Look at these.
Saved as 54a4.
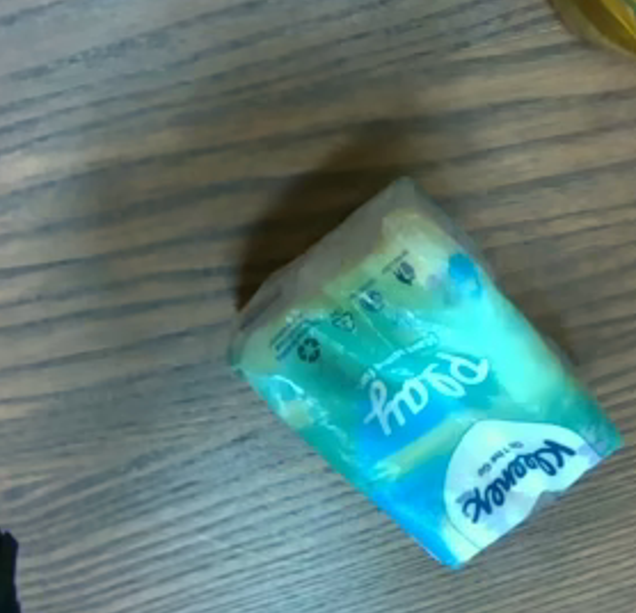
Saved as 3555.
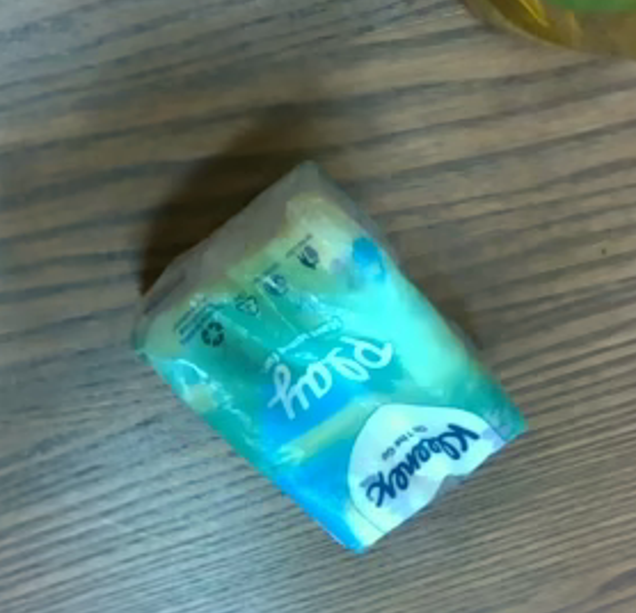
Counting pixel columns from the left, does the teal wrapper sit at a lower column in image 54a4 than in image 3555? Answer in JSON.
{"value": "no"}

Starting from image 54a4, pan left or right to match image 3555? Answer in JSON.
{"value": "right"}

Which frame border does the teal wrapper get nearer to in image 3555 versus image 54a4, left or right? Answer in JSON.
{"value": "left"}

